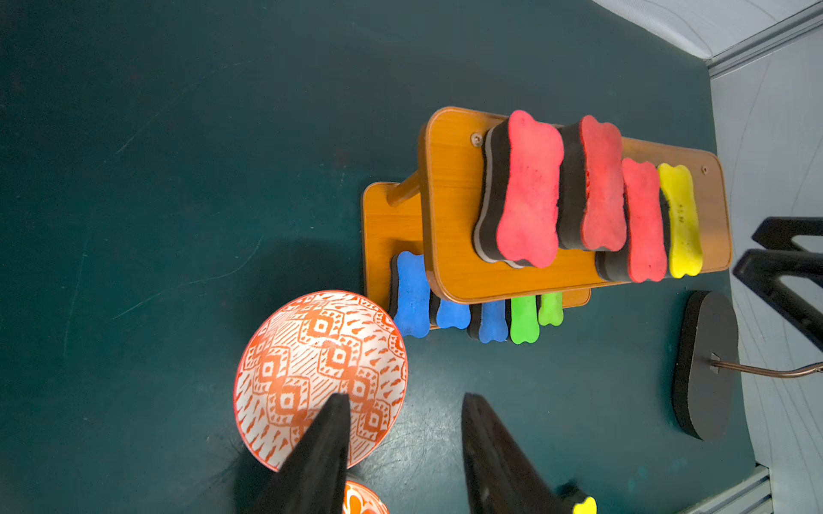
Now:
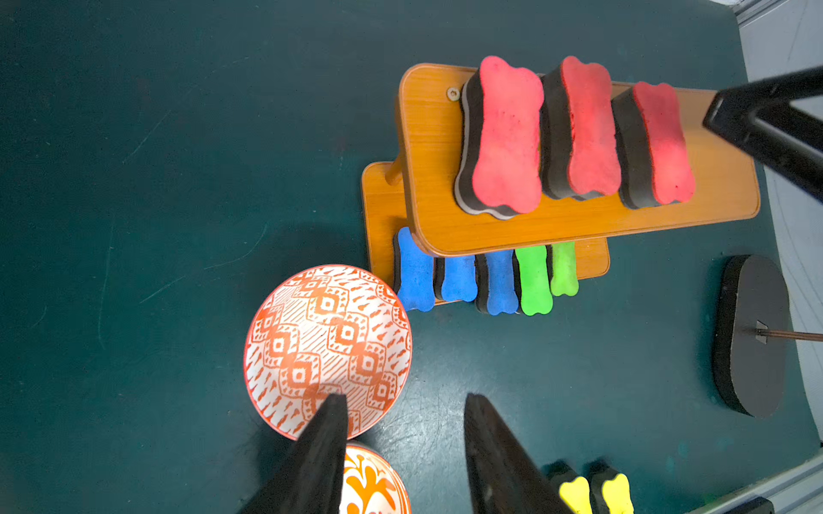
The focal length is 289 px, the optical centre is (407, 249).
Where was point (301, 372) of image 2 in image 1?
[289, 397]
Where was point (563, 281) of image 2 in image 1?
[550, 311]
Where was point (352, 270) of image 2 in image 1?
[353, 297]
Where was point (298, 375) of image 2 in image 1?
[286, 400]
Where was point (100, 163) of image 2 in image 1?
[78, 160]
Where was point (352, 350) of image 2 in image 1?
[342, 374]
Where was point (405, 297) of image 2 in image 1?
[401, 323]
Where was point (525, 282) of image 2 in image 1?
[515, 312]
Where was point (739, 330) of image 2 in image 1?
[696, 361]
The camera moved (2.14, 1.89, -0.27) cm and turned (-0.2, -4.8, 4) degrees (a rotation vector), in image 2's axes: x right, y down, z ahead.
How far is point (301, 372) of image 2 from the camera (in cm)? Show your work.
Same point in image 1: (289, 397)
Lens distortion: small, but non-square pixels can throw off triangulation
Estimated depth ≈ 23.2 cm
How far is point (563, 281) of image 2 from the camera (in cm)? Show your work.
Same point in image 1: (550, 311)
Lens distortion: small
With the camera's turn undone = (550, 311) rotated by (0.2, 4.8, -4) degrees = (586, 301)
Disparity in x = 586 - 563 = 23 px
Pixels from centre = 586 - 407 = 179 px
Depth = (focal length · move right - pixels from centre · move ahead) / disparity = (289 · 2.14 - 179 · (-0.27)) / 23 = (618.46 - (-48.33)) / 23 = 666.79 / 23 = 29.0 cm
